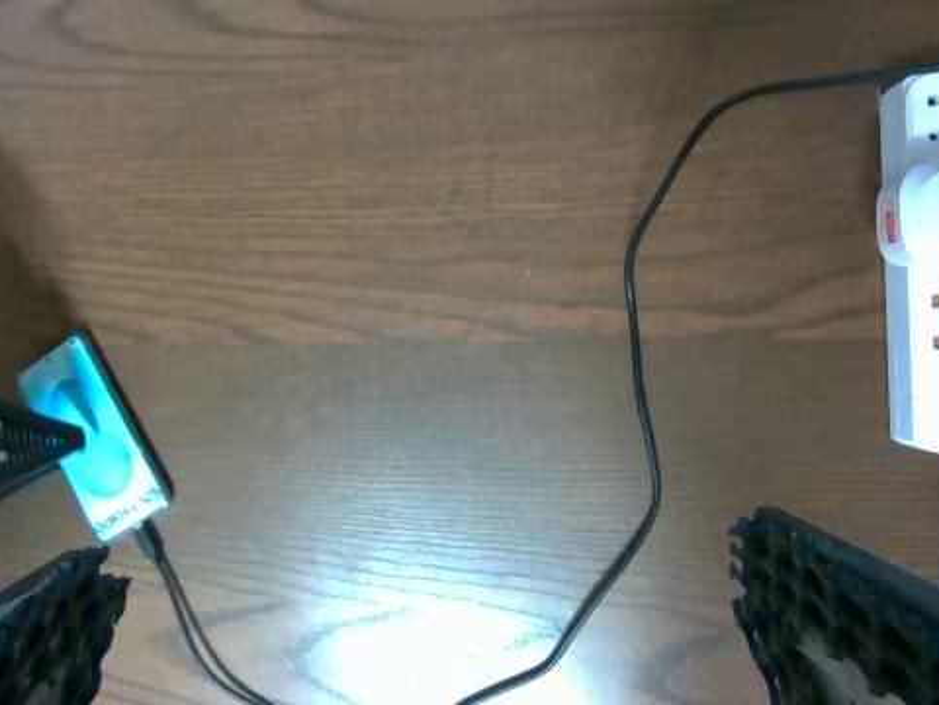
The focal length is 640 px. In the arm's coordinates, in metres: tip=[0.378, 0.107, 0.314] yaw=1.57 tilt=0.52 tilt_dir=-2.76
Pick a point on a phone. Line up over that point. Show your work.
Phone: at (116, 472)
Where the gripper would land: (505, 429)
Offset right in the picture: about -0.280 m
Offset up in the picture: about -0.038 m
Picture right, in the arm's axes = (cos(yaw), sin(yaw)) = (cos(1.57), sin(1.57)) = (0.001, 1.000)
Picture up, in the arm's axes = (-sin(yaw), cos(yaw)) = (-1.000, 0.001)
Move = offset right * picture right + offset up * picture up = -0.280 * (0.001, 1.000) + (-0.038) * (-1.000, 0.001) = (0.038, -0.280) m
Target = tip + move = (0.378, 0.107) + (0.038, -0.280) = (0.416, -0.173) m
Length of the move = sqrt(0.038^2 + (-0.280)^2) = 0.283 m
Lined up before the move (within 0.02 m)? 0.283 >= 0.02, so no
